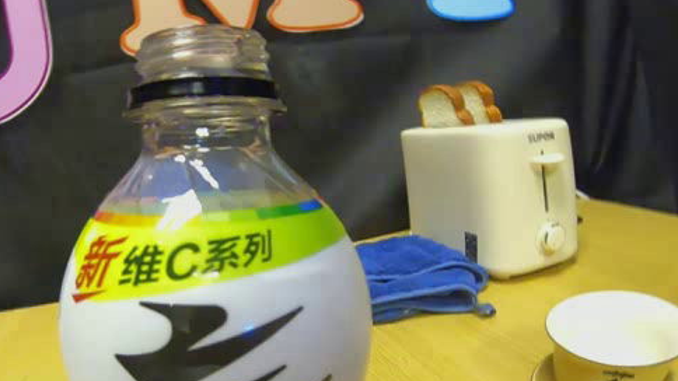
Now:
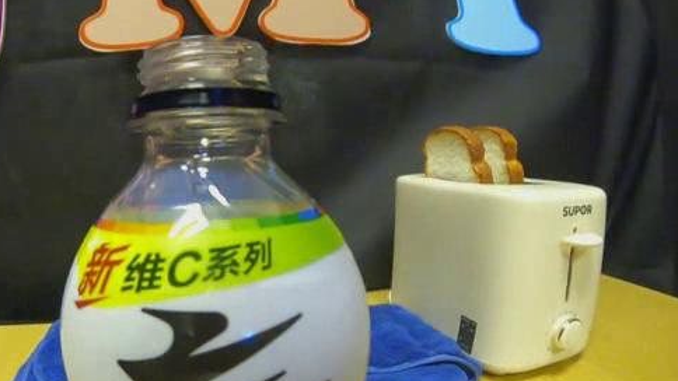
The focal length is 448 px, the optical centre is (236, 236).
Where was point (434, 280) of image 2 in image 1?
[441, 209]
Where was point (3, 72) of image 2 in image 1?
[56, 83]
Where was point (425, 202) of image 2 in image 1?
[425, 147]
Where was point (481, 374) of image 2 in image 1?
[486, 278]
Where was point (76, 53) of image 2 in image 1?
[119, 60]
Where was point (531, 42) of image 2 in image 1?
[505, 5]
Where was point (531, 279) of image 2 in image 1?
[514, 196]
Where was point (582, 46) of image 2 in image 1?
[551, 4]
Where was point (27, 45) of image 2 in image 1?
[75, 58]
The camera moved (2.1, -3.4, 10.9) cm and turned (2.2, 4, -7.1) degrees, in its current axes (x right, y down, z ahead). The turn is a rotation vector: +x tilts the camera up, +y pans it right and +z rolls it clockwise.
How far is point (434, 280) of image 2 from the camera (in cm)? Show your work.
Same point in image 1: (441, 209)
Lens distortion: too large to triangulate
Depth by eye ≈ 40.2 cm
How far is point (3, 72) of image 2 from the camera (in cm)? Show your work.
Same point in image 1: (56, 83)
Lens distortion: too large to triangulate
Depth by eye ≈ 49.8 cm
